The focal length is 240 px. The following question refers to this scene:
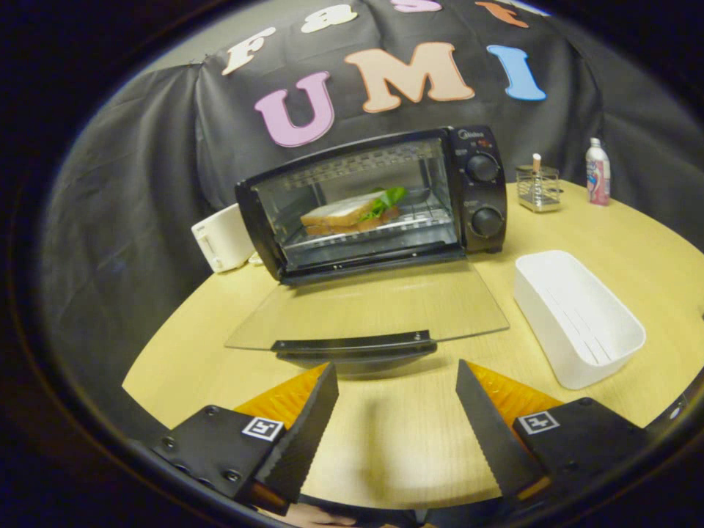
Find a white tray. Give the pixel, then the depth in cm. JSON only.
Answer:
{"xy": [579, 319], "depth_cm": 13.7}

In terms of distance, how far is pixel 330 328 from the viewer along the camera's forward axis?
0.873 feet

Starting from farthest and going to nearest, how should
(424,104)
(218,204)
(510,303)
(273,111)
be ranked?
(218,204) > (273,111) > (424,104) > (510,303)

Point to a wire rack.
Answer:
[538, 187]

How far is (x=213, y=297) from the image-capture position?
0.496 metres

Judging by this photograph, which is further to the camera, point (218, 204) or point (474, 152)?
point (218, 204)

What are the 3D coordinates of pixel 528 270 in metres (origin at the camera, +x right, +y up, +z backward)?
(0.173, -0.005, -0.192)

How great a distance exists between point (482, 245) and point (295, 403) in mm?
286

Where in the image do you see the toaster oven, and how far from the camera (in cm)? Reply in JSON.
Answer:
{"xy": [378, 202], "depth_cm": 31.3}

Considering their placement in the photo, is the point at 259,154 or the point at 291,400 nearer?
the point at 291,400

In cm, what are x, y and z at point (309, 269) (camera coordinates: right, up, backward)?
(-6.1, -0.9, -34.5)

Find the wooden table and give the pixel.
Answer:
(656, 257)

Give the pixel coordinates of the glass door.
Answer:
(370, 308)

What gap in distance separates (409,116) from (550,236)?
23.06 inches

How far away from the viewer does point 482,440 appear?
6.5 centimetres

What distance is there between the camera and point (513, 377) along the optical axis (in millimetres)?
132

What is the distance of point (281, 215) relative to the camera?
0.356 m

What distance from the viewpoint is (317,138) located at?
0.712 metres

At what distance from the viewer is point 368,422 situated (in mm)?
146

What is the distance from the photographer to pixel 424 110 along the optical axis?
568 mm

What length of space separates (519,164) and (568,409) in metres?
0.831

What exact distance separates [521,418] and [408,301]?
0.704 ft
